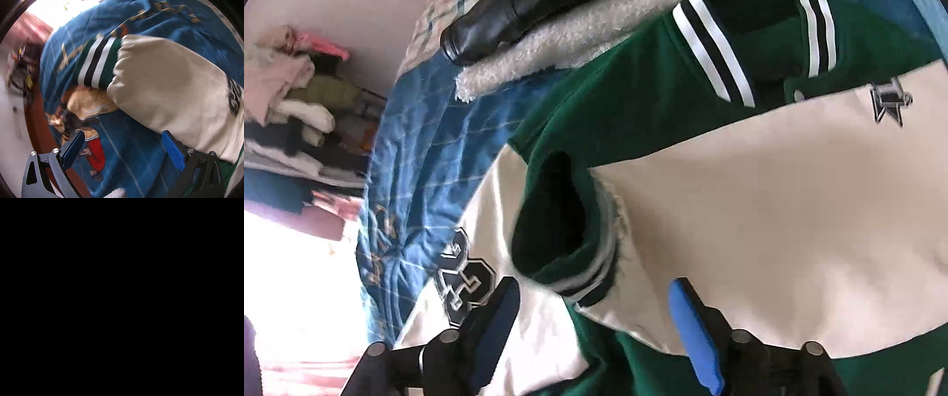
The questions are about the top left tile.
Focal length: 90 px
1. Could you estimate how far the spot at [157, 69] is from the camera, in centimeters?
13.9 cm
